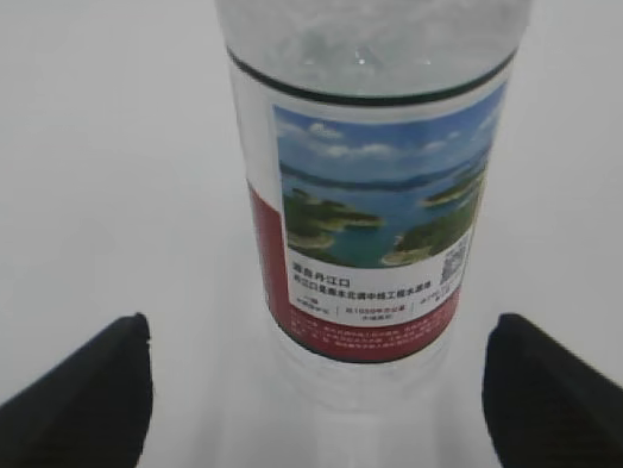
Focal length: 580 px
Point to the bottle. (370, 163)
How far is the surface at (384, 316) away from the surface at (236, 344)? 7.9 cm
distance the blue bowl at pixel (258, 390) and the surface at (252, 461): I don't see any blue bowl in this image.
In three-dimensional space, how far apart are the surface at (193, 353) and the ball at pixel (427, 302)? I can't find the ball in this picture.
